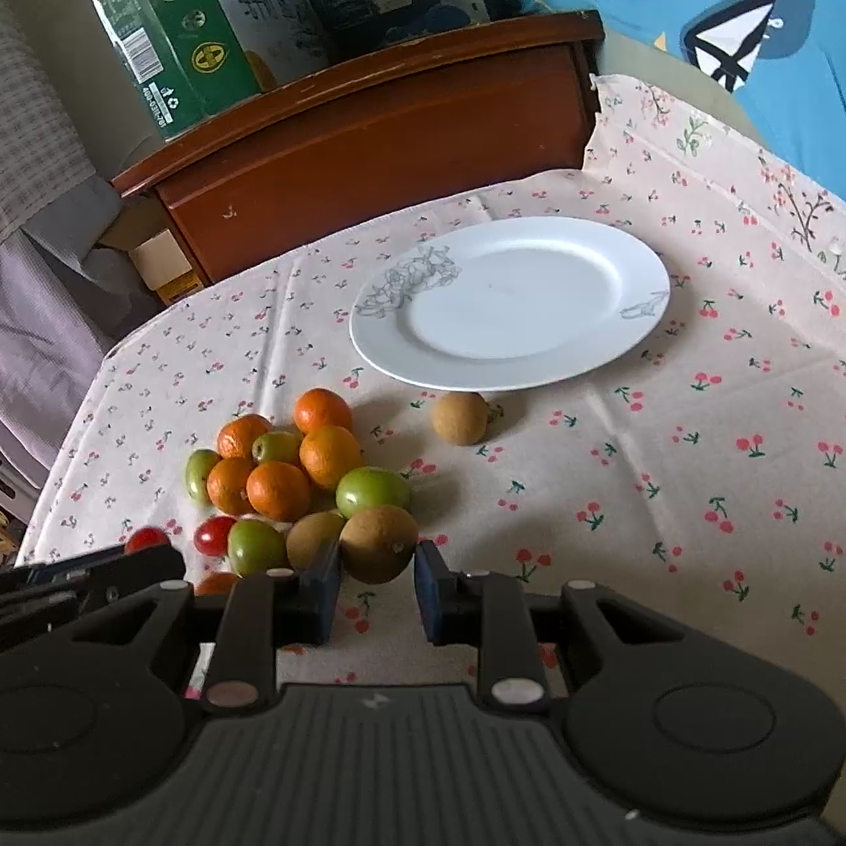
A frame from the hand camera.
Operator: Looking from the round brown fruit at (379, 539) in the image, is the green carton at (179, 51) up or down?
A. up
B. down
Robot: A
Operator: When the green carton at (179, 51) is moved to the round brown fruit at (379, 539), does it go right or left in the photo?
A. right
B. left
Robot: A
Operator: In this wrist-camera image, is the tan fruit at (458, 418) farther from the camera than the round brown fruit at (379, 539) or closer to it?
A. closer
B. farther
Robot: B
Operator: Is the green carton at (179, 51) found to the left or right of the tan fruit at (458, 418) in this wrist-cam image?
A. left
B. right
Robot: A
